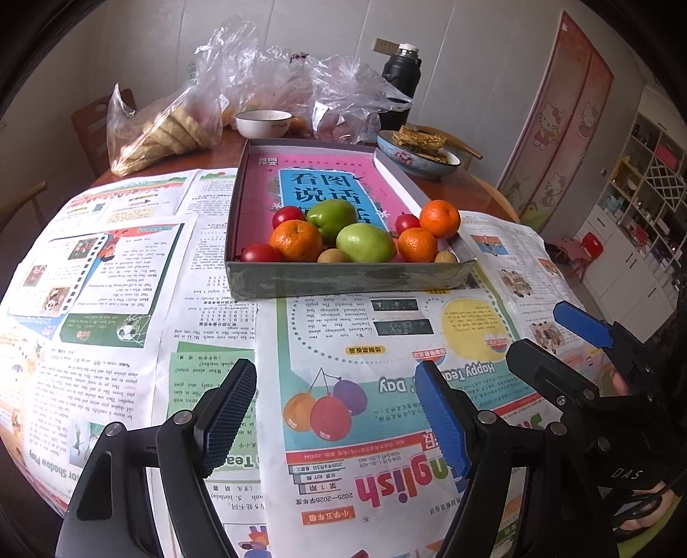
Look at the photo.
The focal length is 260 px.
| the surface at x=250, y=316 distance from viewpoint (centimeters) | 19.5 |
| farther-by the surface at x=279, y=129 vs the surface at x=552, y=290 (centimeters) | 11.0 |
| Distance (the surface at x=552, y=290, the surface at x=250, y=316) (centimeters) | 42.2 |
